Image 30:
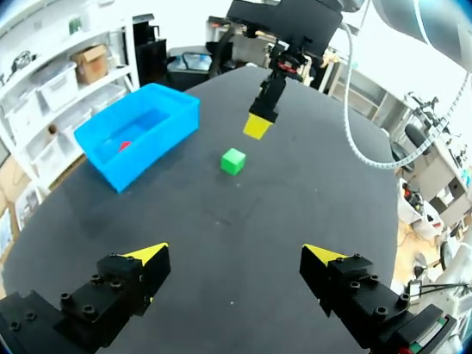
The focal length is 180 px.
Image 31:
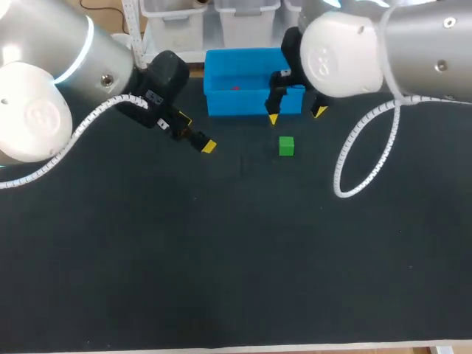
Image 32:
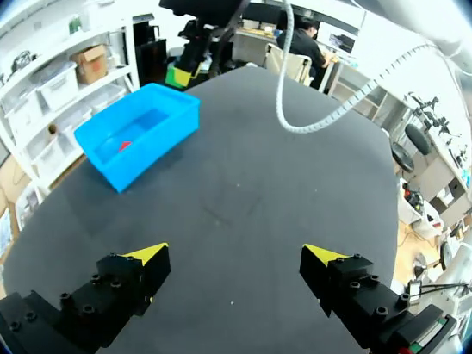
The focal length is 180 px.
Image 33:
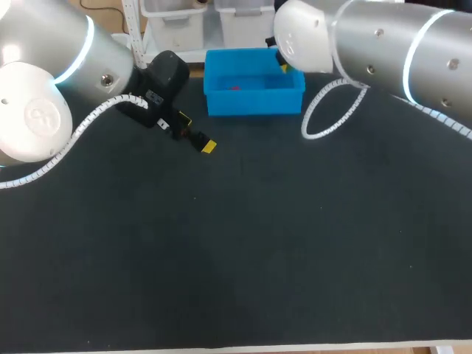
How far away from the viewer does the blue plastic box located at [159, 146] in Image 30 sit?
30.3cm
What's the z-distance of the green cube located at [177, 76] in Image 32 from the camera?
20.4cm
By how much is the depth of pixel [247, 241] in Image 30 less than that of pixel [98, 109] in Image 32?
77.0cm
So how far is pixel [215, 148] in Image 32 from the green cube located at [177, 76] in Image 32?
17.4cm
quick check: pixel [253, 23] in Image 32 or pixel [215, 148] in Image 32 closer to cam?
pixel [215, 148] in Image 32
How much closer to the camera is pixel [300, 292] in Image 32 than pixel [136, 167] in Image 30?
6.9cm
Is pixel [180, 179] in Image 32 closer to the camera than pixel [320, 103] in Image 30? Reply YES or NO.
YES
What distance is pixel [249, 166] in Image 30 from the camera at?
33.9cm
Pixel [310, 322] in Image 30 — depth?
18.0cm
